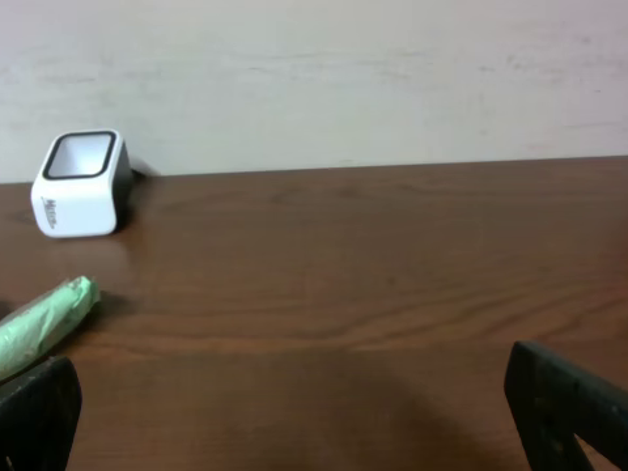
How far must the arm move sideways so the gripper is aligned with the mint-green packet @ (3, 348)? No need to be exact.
To line the gripper up with the mint-green packet @ (3, 348), it needs to move 0.19 m to the left.

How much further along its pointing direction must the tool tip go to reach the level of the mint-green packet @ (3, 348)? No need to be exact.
The mint-green packet @ (3, 348) lies ahead of the gripper tips, along the gripper axis, by 0.16 m.

